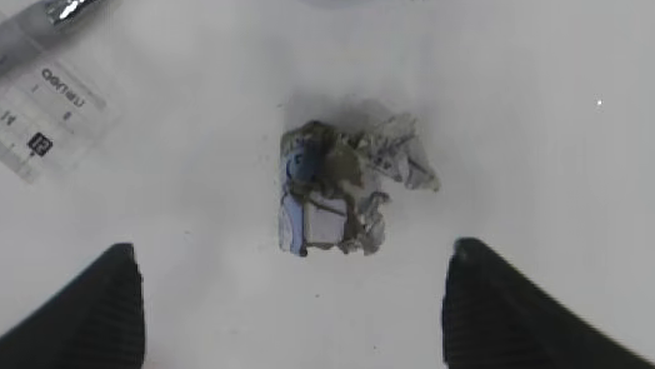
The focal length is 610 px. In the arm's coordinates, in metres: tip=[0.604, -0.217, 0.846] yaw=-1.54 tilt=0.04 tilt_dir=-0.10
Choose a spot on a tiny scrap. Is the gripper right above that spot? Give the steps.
Tiny scrap: at (334, 169)
Going straight down, the gripper lands at: (286, 183)
Gap right in the picture ≈ 0.012 m
Gap up in the picture ≈ 0.001 m
Picture right, in the arm's axes = (cos(yaw), sin(yaw)) = (cos(-1.54), sin(-1.54)) = (0.031, -1.000)
Picture up, in the arm's axes = (-sin(yaw), cos(yaw)) = (1.000, 0.031)
Move = gap right × picture right + gap up × picture up = 0.012 × (0.031, -1.000) + 0.001 × (1.000, 0.031) = (0.001, -0.012) m
Goal = tip + move = (0.604, -0.217) + (0.001, -0.012) = (0.605, -0.229) m
Distance to move = √(0.001² + (-0.012)²) = 0.012 m
Lined up (within 0.02 m)? 0.012 < 0.02, so yes
